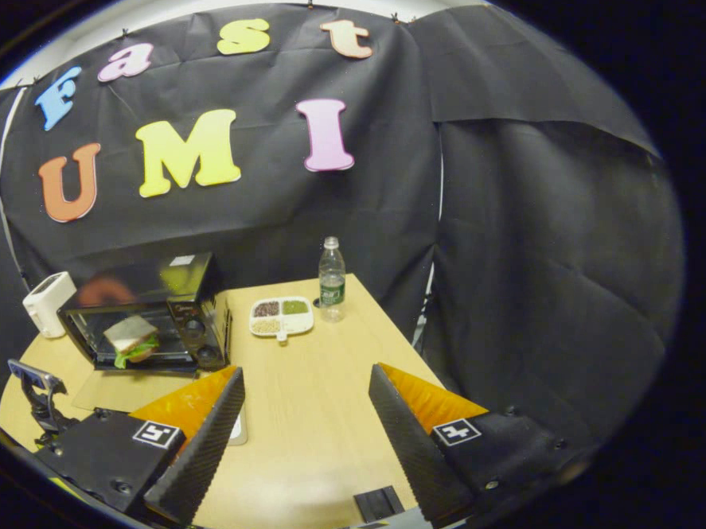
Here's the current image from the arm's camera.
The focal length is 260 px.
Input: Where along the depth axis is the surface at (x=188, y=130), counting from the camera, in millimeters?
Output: around 574mm
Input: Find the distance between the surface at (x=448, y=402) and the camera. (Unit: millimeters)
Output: around 95mm
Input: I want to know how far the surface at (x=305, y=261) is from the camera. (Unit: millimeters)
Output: around 839mm
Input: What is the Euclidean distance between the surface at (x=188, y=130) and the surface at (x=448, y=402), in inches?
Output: around 35.7in
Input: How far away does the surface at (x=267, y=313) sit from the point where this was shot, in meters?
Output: around 0.602m
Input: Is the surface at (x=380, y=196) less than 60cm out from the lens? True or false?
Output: false
